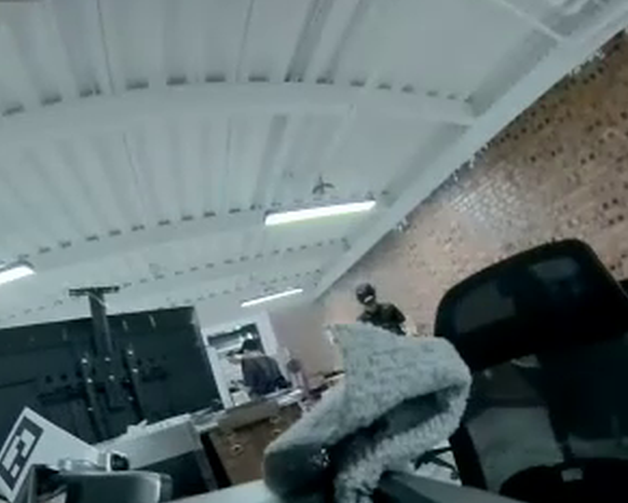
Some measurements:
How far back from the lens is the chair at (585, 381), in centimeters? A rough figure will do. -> Close to 39 cm.
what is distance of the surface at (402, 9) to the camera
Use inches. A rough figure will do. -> Somewhere near 74 in.
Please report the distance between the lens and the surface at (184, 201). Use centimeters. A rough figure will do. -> 315 cm, roughly.
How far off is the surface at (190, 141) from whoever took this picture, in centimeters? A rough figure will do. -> About 248 cm.
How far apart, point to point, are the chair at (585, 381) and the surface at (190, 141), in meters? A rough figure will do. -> Somewhere around 2.71 m.
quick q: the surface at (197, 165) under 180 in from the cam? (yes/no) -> yes
